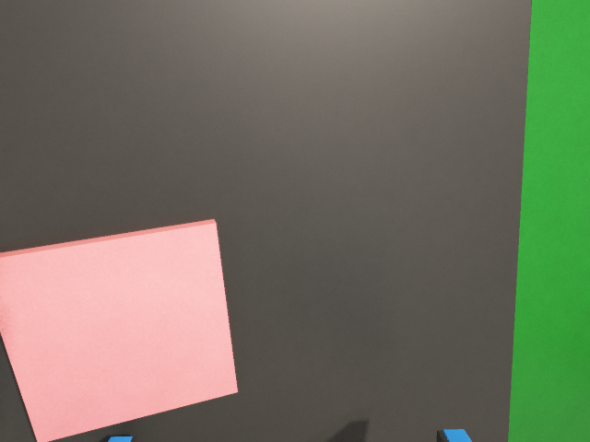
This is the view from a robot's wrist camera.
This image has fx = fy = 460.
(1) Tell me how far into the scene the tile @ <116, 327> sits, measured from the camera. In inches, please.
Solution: about 5.5 in
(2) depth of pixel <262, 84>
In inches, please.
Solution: about 5.3 in
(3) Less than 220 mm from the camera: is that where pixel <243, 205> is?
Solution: yes
